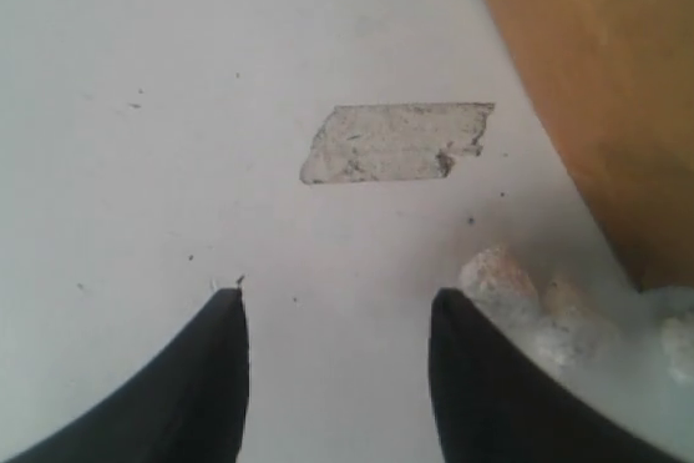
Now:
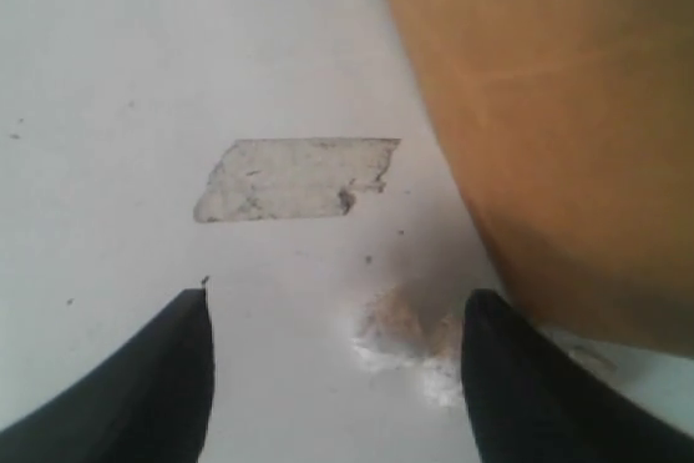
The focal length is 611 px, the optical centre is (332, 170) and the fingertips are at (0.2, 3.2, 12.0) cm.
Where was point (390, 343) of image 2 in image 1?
[503, 297]
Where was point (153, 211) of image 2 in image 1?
[262, 174]
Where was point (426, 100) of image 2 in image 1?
[518, 66]
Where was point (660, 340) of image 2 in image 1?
out of view
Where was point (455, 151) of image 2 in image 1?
[554, 110]
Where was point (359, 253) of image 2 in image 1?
[461, 215]
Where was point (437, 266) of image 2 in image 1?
[542, 227]
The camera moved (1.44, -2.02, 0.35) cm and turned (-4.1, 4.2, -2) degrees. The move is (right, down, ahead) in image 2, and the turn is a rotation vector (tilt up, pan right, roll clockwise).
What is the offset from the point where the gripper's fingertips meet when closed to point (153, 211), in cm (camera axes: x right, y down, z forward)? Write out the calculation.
Match in image 1: (262, 174)
Lens distortion: small
Without the rotation = (262, 174) rotated by (4.1, -4.2, 2) degrees = (217, 127)
Parallax in y = 127 − 211 = -84 px
Pixels from centre = 127 − 170 = -43 px
Depth = (focal length × move down − pixels from centre × move ahead) / parallax = (611 × (-2.02) − (-43) × 0.35) / (-84) = (-1234.22 − (-15.05)) / (-84) = -1219.17 / (-84) = 14.5 cm
Right of the camera = (x − centre x) × depth / focal length = (153 − 332) × 14.5 / 611 = -4.2 cm
Down from the camera = (y − centre y) × depth / focal length = (211 − 170) × 14.5 / 611 = 1.0 cm
From the fingertips = (right, down, depth) − fingertips = (-4.2, 1.0, 14.5) − (0.2, 3.2, 12.0) = (-4.4, -2.2, 2.5) cm
If I closed now, would that point be between the fingertips? no
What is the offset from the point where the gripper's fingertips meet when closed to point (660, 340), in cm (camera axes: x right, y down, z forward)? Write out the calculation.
Match in image 1: out of view, so can't triangulate
Depth by eye ≈ 11.1 cm
Right of the camera = (x − centre x) × depth / focal length = (660 − 332) × 11.1 / 611 = 6.0 cm
Down from the camera = (y − centre y) × depth / focal length = (340 − 170) × 11.1 / 611 = 3.1 cm
From the fingertips = (right, down, depth) − fingertips = (6.0, 3.1, 11.1) − (0.2, 3.2, 12.0) = (5.8, -0.1, -0.9) cm
If I closed now, would that point be between the fingertips? no
